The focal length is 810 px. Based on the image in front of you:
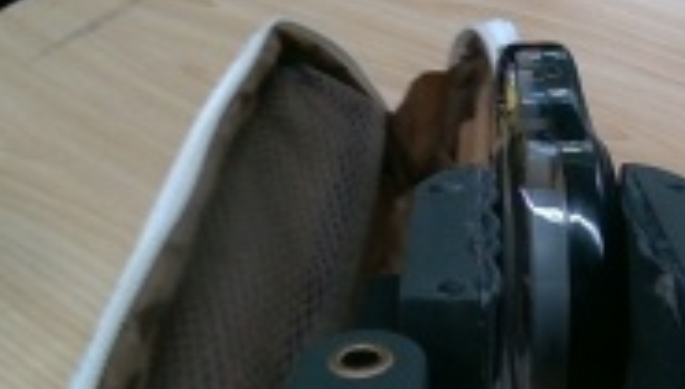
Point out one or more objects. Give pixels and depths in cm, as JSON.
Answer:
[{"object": "pouch", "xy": [242, 257], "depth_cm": 23.9}]

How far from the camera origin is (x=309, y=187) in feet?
0.91

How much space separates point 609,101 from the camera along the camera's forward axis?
37.6 centimetres

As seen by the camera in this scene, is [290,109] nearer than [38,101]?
Yes

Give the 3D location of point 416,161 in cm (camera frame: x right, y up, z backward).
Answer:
(3.1, 1.4, -32.9)

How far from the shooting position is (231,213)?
0.25 meters

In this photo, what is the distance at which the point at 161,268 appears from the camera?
0.20 m

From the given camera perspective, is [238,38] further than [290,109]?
Yes

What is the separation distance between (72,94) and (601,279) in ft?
1.40

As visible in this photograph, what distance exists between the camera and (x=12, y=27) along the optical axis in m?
0.54

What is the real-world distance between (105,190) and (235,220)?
0.17 meters

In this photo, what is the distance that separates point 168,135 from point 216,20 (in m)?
0.10

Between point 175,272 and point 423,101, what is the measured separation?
0.481 feet

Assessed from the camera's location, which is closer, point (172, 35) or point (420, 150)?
point (420, 150)

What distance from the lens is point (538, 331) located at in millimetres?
86

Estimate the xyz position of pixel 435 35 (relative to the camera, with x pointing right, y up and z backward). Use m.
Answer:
(0.052, 0.088, -0.444)

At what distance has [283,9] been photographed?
49.5 cm

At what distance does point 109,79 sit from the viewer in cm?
47.3
